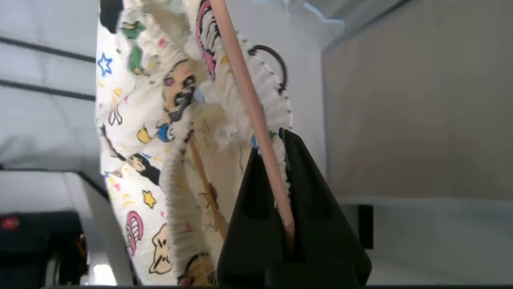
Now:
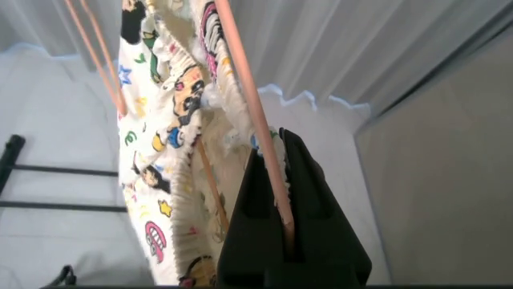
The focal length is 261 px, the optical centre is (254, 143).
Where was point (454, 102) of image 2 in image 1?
[429, 26]
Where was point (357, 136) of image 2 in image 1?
[325, 52]
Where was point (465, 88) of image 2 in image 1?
[444, 12]
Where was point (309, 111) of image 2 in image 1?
[281, 16]
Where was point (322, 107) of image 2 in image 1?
[295, 15]
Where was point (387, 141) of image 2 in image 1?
[353, 62]
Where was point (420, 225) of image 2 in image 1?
[364, 144]
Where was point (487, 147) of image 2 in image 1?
[444, 76]
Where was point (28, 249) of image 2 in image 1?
out of view
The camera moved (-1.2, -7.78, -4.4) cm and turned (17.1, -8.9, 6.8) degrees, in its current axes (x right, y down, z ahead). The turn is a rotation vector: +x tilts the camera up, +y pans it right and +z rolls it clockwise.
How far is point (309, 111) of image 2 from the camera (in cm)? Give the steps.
In image 1: (281, 16)
Lens distortion: small
With the camera's turn undone = (281, 16) rotated by (-17.1, 8.9, -6.8) degrees = (309, 96)
Shift in y = 96 - 111 = -15 px
Pixels from centre = 96 - 143 = -47 px
Depth = (focal length * move down - pixels from centre * move ahead) / shift = (261 * (-7.78) - (-47) * (-4.4)) / (-15) = (-2030.58 - 206.8) / (-15) = -2237.38 / (-15) = 149.2 cm
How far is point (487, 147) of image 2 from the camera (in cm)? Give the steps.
In image 1: (444, 76)
Lens distortion: too large to triangulate
Depth by eye ≈ 91.0 cm
